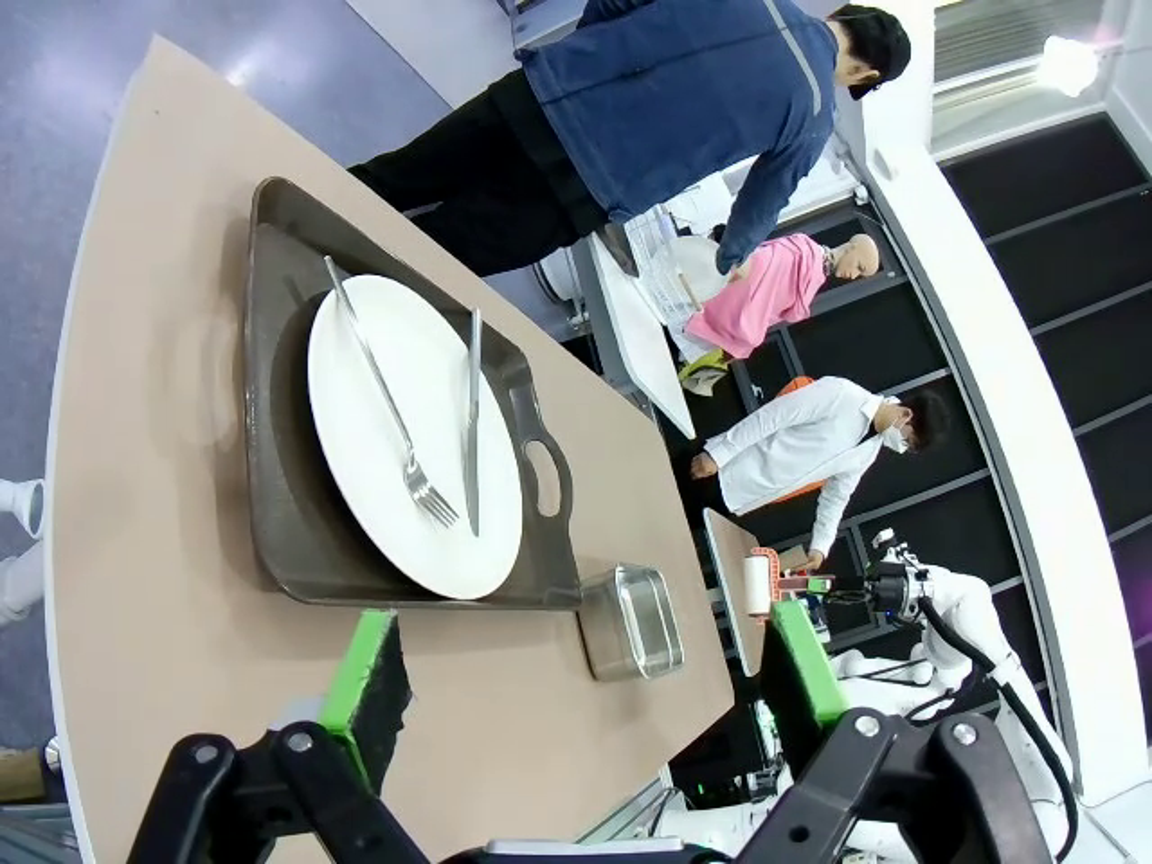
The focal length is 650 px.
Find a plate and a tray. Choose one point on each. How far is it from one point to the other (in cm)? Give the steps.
Plate: at (422, 355), depth ≈ 51.5 cm
Tray: at (314, 548), depth ≈ 35.0 cm
Gap across the image ≈ 13.3 cm
Depth gap = 51.5 - 35.0 = 16.5 cm
Straight-line distance = √(gap across the image² + depth gap²) = √(13.3² + 16.5²) = 21.2 cm
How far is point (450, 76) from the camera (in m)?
2.84
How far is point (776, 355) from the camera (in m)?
4.93
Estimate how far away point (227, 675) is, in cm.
26.7
